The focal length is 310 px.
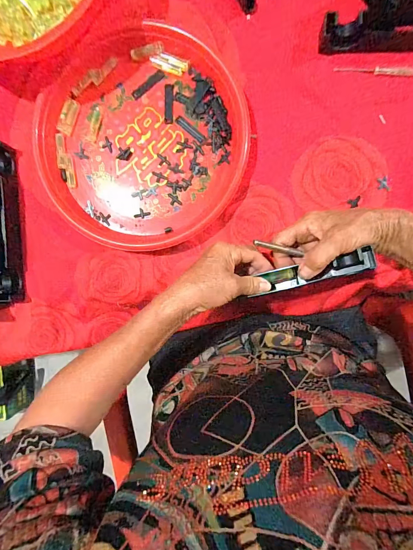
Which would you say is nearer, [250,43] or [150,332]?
[150,332]

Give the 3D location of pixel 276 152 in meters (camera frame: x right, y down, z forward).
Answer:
(0.084, -0.147, 0.395)

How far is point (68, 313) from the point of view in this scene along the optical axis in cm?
42.3

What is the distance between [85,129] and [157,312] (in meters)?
0.27

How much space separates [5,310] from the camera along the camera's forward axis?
408 mm

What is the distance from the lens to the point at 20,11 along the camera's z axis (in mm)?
390

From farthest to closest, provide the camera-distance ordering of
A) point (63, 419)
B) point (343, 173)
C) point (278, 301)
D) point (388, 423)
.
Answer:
point (278, 301), point (343, 173), point (63, 419), point (388, 423)

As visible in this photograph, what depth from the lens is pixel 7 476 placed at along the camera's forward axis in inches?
9.48

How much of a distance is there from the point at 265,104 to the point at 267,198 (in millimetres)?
109

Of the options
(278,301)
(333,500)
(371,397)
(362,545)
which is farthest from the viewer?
(278,301)

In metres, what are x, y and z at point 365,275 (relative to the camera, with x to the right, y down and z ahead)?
(0.197, 0.002, 0.393)

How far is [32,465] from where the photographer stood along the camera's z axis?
0.795 feet

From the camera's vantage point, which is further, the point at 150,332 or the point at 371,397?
the point at 150,332

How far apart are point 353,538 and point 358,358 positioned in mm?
281

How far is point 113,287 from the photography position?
41.5cm

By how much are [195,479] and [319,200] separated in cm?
32.9

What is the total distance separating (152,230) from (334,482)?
32.3cm

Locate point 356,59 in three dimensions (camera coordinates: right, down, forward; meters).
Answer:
(0.171, -0.244, 0.382)

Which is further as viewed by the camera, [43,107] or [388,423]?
[43,107]

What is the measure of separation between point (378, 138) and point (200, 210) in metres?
0.23

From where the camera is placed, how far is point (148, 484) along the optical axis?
0.21 metres

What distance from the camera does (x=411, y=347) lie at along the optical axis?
1.300ft

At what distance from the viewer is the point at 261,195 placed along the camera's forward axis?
399mm
